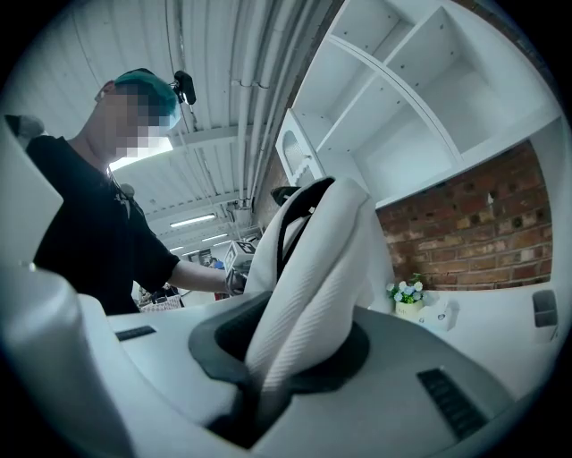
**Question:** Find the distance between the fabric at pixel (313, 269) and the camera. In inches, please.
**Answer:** roughly 2.8 in

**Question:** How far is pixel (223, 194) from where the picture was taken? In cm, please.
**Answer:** roughly 328.4 cm

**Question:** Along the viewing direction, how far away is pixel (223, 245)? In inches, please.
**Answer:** roughly 146.7 in

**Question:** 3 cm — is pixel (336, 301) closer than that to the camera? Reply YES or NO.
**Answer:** NO

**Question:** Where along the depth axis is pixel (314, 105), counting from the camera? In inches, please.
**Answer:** roughly 22.8 in

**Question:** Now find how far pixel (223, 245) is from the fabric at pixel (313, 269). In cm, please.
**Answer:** roughly 409.5 cm

